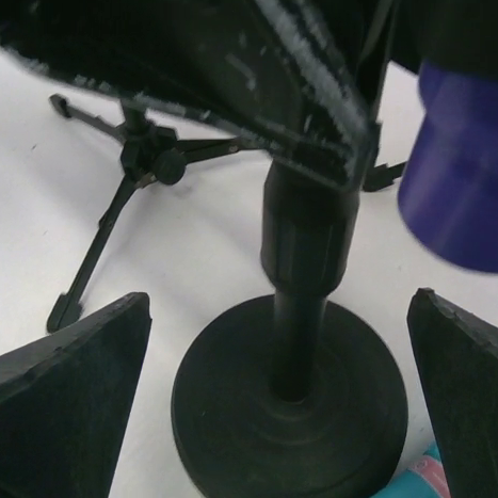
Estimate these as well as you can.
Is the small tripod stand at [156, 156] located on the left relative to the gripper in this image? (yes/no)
Yes
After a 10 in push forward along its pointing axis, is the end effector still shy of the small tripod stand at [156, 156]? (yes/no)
No
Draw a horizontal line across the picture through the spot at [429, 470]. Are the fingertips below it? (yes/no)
No
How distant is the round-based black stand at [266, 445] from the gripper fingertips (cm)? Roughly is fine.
8 cm
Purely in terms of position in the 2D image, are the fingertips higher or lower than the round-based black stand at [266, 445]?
Higher
